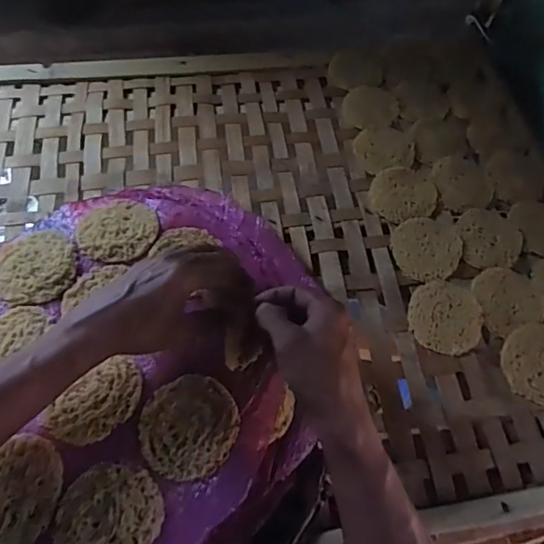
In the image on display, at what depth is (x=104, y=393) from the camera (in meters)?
0.46

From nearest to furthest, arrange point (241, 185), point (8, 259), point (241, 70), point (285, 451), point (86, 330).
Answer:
point (86, 330), point (285, 451), point (8, 259), point (241, 185), point (241, 70)

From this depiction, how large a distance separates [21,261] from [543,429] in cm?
53.2

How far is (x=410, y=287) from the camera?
557mm

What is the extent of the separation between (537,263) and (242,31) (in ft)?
2.25

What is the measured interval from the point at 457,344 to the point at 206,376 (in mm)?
259

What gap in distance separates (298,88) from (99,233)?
342mm

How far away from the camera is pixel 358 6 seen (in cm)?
90.6

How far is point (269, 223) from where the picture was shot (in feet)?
1.92

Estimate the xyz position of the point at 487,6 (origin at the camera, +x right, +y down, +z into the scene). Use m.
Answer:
(0.315, -0.388, 0.670)

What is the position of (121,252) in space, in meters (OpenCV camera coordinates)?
(-0.146, -0.023, 0.509)

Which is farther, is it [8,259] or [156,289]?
[8,259]

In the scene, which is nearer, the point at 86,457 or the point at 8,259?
the point at 86,457

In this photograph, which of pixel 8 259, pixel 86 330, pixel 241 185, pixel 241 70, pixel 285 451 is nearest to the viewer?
pixel 86 330

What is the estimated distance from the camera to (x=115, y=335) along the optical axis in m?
0.41

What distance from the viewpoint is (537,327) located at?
1.737ft

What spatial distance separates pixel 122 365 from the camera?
0.47 metres

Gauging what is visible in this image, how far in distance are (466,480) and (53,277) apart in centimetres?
43.0

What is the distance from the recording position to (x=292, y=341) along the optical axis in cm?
41.1

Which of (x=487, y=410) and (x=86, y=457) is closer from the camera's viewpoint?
(x=86, y=457)

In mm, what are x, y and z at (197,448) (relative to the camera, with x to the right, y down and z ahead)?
(-58, 138, 435)

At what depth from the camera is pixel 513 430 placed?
0.50m

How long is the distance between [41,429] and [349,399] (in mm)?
250
